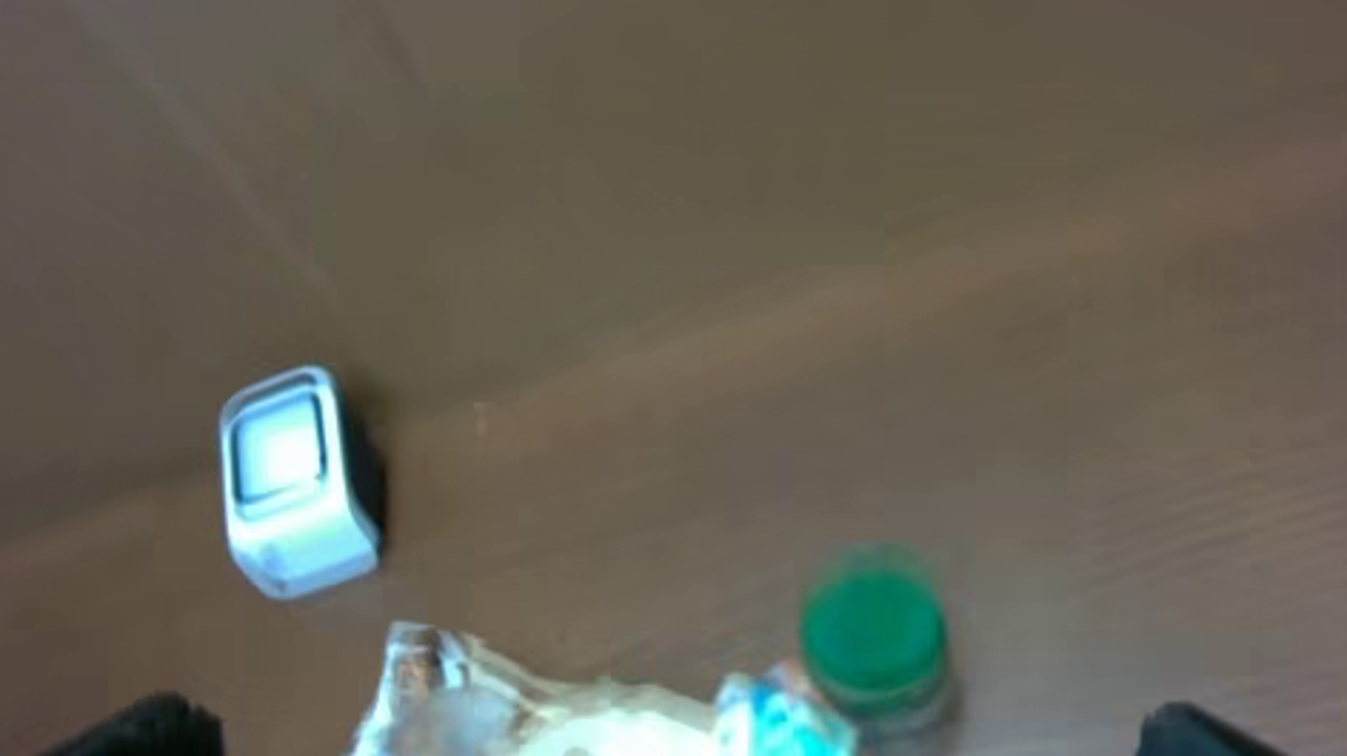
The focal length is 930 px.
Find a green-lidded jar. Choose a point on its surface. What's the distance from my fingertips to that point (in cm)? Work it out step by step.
Where the fingertips would meet: pixel (691, 749), depth ≈ 9.5 cm
Green-lidded jar: pixel (868, 631), depth ≈ 41.9 cm
Forward = object depth - fingertip depth = 41.9 - 9.5 = 32.4 cm
Right of the fingertips ≈ 7.9 cm
Down from the fingertips ≈ 6.6 cm
Straight-line distance = √(forward² + right² + down²) = √(32.4² + 7.9² + 6.6²) = 34.0 cm
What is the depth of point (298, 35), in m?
0.52
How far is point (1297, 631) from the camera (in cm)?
44.0
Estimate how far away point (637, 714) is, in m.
0.48
